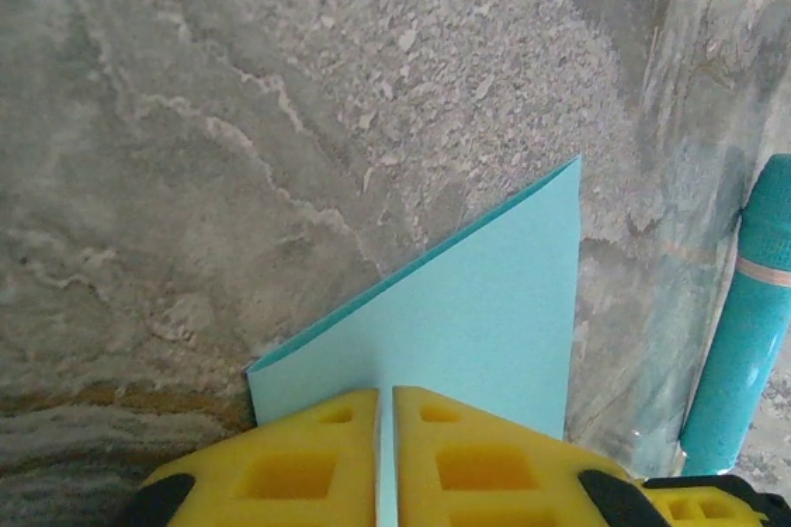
Q: Find the distance between the paper located at 481,309 and the camera. Measure in millimetres. Just the number.
A: 116
Q: Determine the lateral and vertical displacement of the end effector required to align it with the paper located at 481,309 in the end effector's frame. Measure in millimetres.
A: right 21, up 3
Q: Relative to the gripper, how far over to the left or right is the stick located at 755,309, in millimetres?
A: right 218
